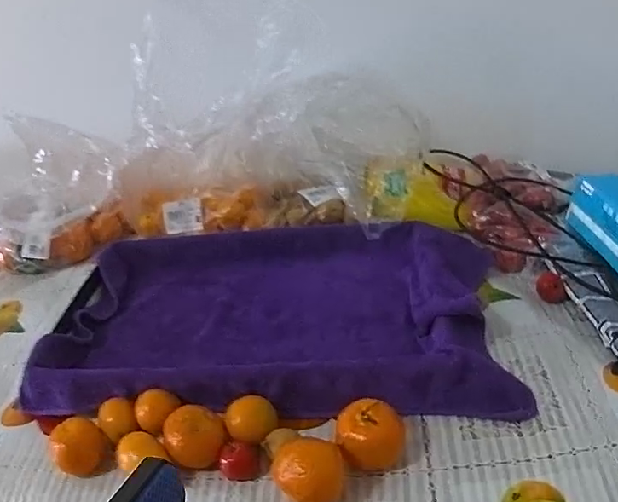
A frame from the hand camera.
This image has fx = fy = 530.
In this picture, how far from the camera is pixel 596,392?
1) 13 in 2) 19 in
1
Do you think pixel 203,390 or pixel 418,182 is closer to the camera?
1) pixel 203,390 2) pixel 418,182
1
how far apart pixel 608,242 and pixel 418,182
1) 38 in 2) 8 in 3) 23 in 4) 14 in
2
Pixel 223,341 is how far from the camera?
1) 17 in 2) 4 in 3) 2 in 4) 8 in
1
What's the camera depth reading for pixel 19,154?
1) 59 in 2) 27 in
2
